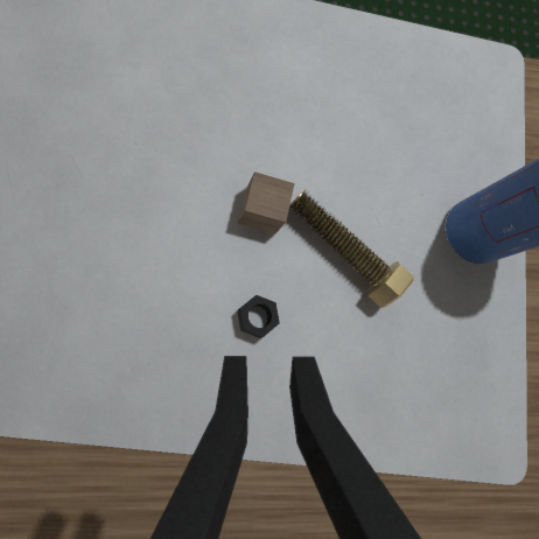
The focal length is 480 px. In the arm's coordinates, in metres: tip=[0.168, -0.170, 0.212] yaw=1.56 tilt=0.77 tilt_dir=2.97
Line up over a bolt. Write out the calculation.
Bolt: at (356, 252)
Spot straight below the gripper: (203, 371)
Gap right in the image ≈ 0.105 m
Gap up in the image ≈ 0.083 m
Image right, in the arm's axes = (cos(yaw), sin(yaw)) = (cos(1.56), sin(1.56)) = (0.011, 1.000)
Image up, in the arm's axes = (-sin(yaw), cos(yaw)) = (-1.000, 0.011)
Move = gap right · image right + gap up · image up = 0.105 · (0.011, 1.000) + 0.083 · (-1.000, 0.011) = (-0.082, 0.106) m
Goal = tip + move = (0.168, -0.170) + (-0.082, 0.106) = (0.086, -0.064) m
Length of the move = √((-0.082)² + 0.106²) = 0.134 m
Lined up before the move (within 0.02 m)? 0.134 ≥ 0.02, so no
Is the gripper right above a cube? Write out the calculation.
Cube: at (266, 203)
Spot straight below the gripper: (203, 371)
Gap right in the image ≈ 0.039 m
Gap up in the image ≈ 0.113 m
Image right, in the arm's axes = (cos(yaw), sin(yaw)) = (cos(1.56), sin(1.56)) = (0.011, 1.000)
Image up, in the arm's axes = (-sin(yaw), cos(yaw)) = (-1.000, 0.011)
Move = gap right · image right + gap up · image up = 0.039 · (0.011, 1.000) + 0.113 · (-1.000, 0.011) = (-0.113, 0.040) m
Goal = tip + move = (0.168, -0.170) + (-0.113, 0.040) = (0.055, -0.130) m
Length of the move = √((-0.113)² + 0.040²) = 0.120 m
Lined up (within 0.02 m)? 0.120 ≥ 0.02, so no
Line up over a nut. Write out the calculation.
Nut: at (267, 308)
Spot straight below the gripper: (203, 371)
Gap right in the image ≈ 0.044 m
Gap up in the image ≈ 0.043 m
Image right, in the arm's axes = (cos(yaw), sin(yaw)) = (cos(1.56), sin(1.56)) = (0.011, 1.000)
Image up, in the arm's axes = (-sin(yaw), cos(yaw)) = (-1.000, 0.011)
Move = gap right · image right + gap up · image up = 0.044 · (0.011, 1.000) + 0.043 · (-1.000, 0.011) = (-0.043, 0.044) m
Goal = tip + move = (0.168, -0.170) + (-0.043, 0.044) = (0.125, -0.126) m
Length of the move = √((-0.043)² + 0.044²) = 0.062 m
Lined up before the move (within 0.02 m)? 0.062 ≥ 0.02, so no
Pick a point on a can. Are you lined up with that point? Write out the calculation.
Can: at (534, 203)
Spot straight below the gripper: (203, 371)
Gap right in the image ≈ 0.190 m
Gap up in the image ≈ 0.100 m
Image right, in the arm's axes = (cos(yaw), sin(yaw)) = (cos(1.56), sin(1.56)) = (0.011, 1.000)
Image up, in the arm's axes = (-sin(yaw), cos(yaw)) = (-1.000, 0.011)
Move = gap right · image right + gap up · image up = 0.190 · (0.011, 1.000) + 0.100 · (-1.000, 0.011) = (-0.098, 0.191) m
Goal = tip + move = (0.168, -0.170) + (-0.098, 0.191) = (0.070, 0.021) m
Length of the move = √((-0.098)² + 0.191²) = 0.215 m
Lined up (within 0.02 m)? 0.215 ≥ 0.02, so no
